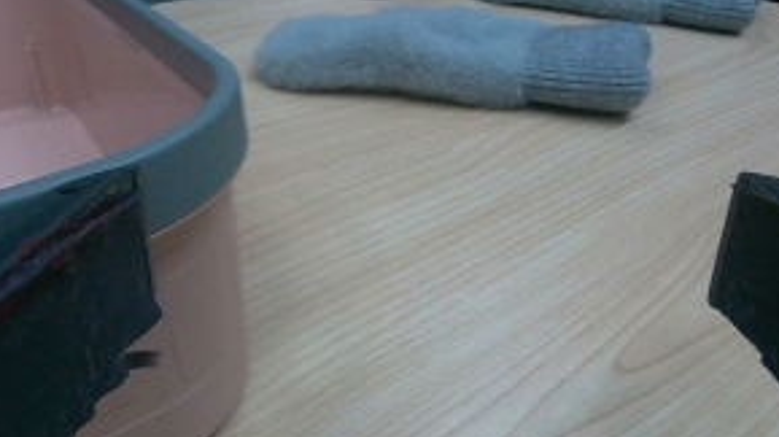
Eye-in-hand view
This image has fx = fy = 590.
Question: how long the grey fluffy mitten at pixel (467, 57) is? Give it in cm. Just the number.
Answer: 21.6

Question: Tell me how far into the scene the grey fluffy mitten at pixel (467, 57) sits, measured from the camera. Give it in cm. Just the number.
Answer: 31.2

